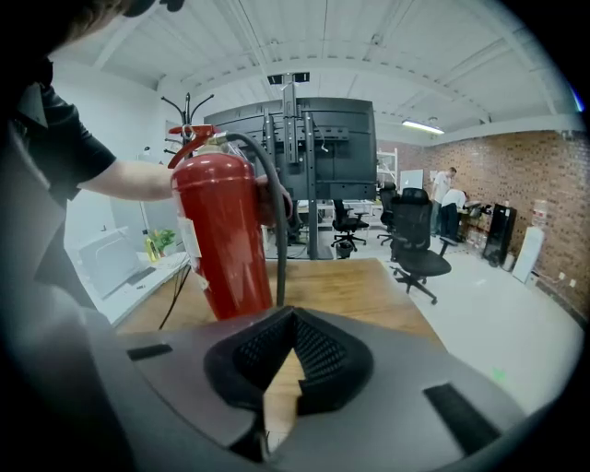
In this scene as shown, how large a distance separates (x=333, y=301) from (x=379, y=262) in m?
0.343

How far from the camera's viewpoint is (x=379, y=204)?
2969mm

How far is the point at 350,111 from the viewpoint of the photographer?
68.1 cm

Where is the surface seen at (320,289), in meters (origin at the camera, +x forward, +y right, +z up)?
(0.464, 0.092, -0.196)

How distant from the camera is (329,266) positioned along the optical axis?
59.8 cm

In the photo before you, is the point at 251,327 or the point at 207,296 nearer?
the point at 251,327

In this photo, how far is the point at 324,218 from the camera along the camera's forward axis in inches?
136.99

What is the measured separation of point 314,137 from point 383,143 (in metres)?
3.873

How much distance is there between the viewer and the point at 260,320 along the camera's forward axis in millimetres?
86

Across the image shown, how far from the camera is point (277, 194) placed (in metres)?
0.185

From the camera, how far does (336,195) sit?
827 mm

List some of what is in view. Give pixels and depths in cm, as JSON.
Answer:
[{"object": "extinguisher", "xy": [221, 234], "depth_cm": 16.7}, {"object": "black monitor stand", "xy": [313, 148], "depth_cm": 66.6}]

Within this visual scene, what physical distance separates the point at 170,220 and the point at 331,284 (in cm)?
144.1

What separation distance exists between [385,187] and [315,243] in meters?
2.320

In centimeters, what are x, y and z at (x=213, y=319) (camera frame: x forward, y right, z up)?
(35.0, -24.5, -25.9)

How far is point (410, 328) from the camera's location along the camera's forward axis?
0.262 metres

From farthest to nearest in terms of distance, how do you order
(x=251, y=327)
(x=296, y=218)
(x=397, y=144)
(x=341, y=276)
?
(x=397, y=144) > (x=296, y=218) > (x=341, y=276) > (x=251, y=327)

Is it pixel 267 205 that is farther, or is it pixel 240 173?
pixel 267 205
